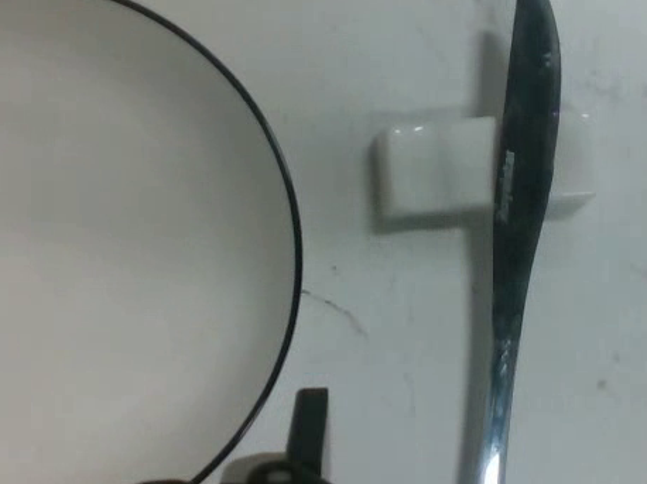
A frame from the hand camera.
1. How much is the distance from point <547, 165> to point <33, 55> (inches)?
6.9 in
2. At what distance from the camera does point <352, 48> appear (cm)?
30.3 cm
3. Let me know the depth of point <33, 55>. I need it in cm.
29.7 cm
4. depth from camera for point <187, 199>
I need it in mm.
295 mm
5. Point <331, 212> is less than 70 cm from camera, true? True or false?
true
